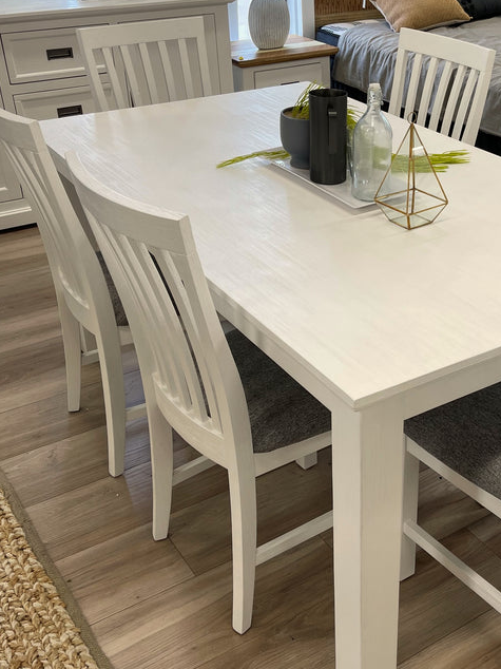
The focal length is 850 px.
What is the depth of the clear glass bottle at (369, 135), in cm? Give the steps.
Endpoints: (374, 83), (369, 202)
Actual span ≈ 25.7 cm
Span in the image = √((374 − 369)² + (202 − 83)²) = 119 px
Distance from the camera = focal length × actual span ÷ span in the image = 850 × 25.7 ÷ 119 = 183.6 cm
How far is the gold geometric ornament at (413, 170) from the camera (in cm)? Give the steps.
Endpoints: (402, 138), (438, 218)
Actual span ≈ 19.9 cm
Span in the image = √((438 − 402)² + (218 − 138)²) = 88 px
Distance from the camera = focal length × actual span ÷ span in the image = 850 × 19.9 ÷ 88 = 192.2 cm
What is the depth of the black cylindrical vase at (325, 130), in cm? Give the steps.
Endpoints: (328, 88), (328, 185)
Actual span ≈ 22.0 cm
Span in the image = 185 − 88 = 97 px
Distance from the camera = focal length × actual span ÷ span in the image = 850 × 22.0 ÷ 97 = 192.8 cm
